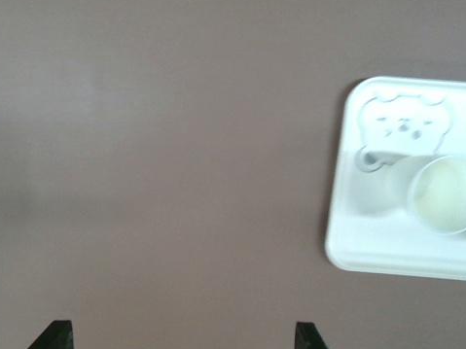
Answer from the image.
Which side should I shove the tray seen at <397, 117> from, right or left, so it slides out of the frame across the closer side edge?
left
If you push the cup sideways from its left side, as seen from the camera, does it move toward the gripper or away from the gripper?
away from the gripper
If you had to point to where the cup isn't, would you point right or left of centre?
left
